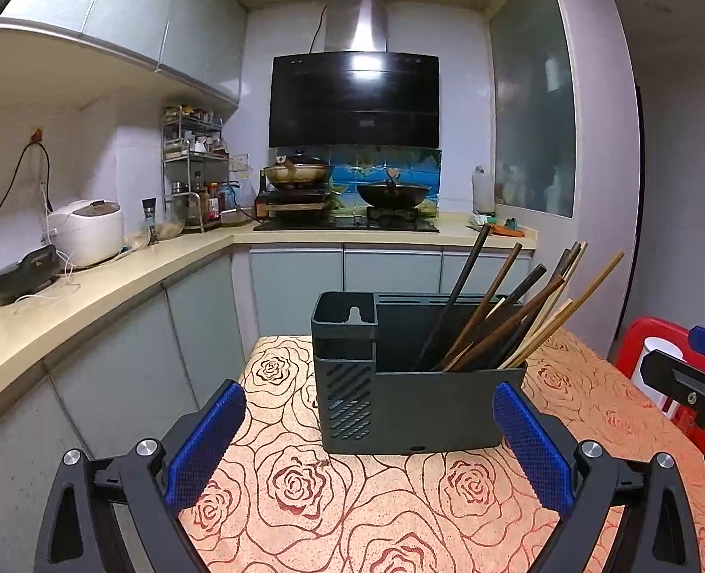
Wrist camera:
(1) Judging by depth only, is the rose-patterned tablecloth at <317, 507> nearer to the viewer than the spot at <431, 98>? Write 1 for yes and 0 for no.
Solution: 1
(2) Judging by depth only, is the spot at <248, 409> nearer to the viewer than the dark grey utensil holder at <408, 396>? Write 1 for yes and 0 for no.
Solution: 0
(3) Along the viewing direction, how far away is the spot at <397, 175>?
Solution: 130.8 cm
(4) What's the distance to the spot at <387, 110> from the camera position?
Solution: 134.4 cm
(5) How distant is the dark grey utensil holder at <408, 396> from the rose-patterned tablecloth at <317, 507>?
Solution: 14.2 cm
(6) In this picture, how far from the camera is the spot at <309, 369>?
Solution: 47.6 cm
